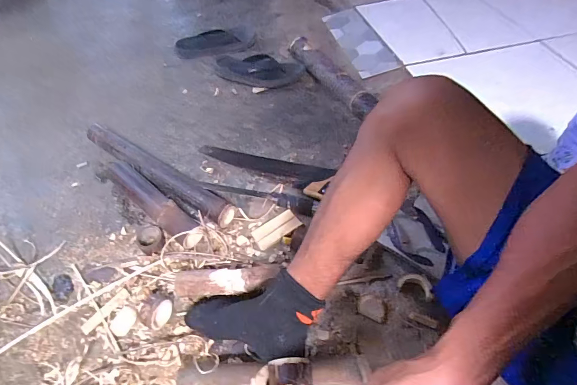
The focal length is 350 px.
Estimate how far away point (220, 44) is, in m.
1.201
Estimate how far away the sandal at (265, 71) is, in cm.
111.4
